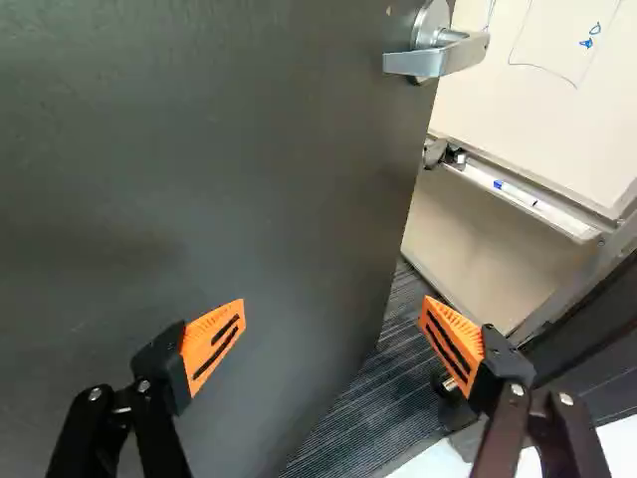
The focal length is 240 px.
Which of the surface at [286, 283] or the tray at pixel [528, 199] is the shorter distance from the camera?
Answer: The surface at [286, 283], it seems.
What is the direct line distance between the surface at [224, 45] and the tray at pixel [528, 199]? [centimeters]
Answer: About 75.1 centimeters, straight-line.
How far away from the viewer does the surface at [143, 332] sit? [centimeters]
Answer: Roughly 18.0 centimeters.
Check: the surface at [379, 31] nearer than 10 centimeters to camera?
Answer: no
